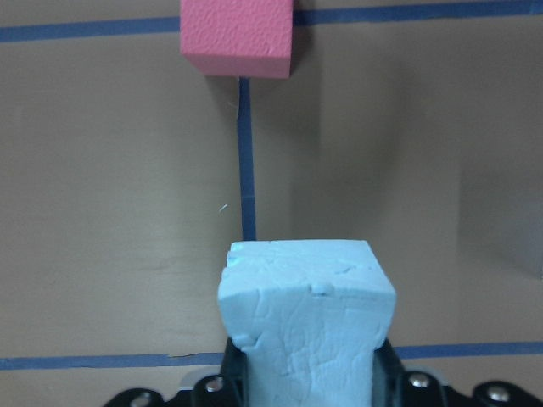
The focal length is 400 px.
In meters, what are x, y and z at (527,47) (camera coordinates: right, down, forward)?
(0.163, -0.101, 0.259)

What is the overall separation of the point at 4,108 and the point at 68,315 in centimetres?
15.8

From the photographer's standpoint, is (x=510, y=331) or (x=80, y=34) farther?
(x=510, y=331)

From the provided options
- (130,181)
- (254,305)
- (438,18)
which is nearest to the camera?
(254,305)

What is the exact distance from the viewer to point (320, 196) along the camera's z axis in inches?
11.12

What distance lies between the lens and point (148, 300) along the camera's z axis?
0.301m

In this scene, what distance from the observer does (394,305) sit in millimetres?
133

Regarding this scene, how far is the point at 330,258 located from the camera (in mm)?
153

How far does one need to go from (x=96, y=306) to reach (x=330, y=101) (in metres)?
0.231

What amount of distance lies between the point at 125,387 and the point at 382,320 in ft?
0.866

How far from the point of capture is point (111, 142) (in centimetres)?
27.9

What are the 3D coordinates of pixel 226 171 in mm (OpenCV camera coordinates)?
(-36, -22, 280)

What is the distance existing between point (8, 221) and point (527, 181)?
1.231ft

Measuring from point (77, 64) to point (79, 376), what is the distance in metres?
0.238

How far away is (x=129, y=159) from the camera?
0.920ft

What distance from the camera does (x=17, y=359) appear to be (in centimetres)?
31.5

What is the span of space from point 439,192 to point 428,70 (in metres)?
0.083

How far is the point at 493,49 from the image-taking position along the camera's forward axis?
0.260m

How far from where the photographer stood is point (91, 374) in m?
0.314

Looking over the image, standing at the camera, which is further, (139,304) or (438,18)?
(139,304)

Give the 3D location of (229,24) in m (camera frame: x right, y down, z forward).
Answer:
(-0.027, -0.098, 0.219)

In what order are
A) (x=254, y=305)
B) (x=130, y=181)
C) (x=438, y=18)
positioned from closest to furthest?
(x=254, y=305) < (x=438, y=18) < (x=130, y=181)
